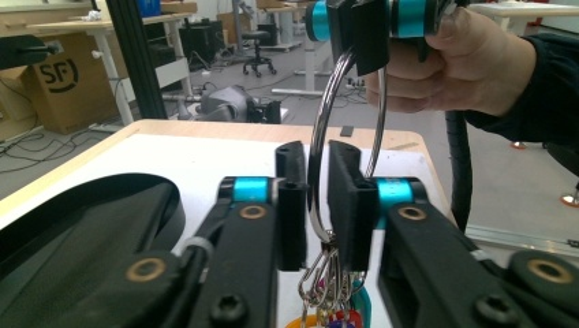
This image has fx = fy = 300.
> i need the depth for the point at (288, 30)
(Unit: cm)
481.8
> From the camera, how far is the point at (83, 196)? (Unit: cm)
34.6
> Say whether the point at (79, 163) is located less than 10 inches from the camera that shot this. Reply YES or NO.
NO
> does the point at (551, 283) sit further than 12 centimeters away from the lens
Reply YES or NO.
NO
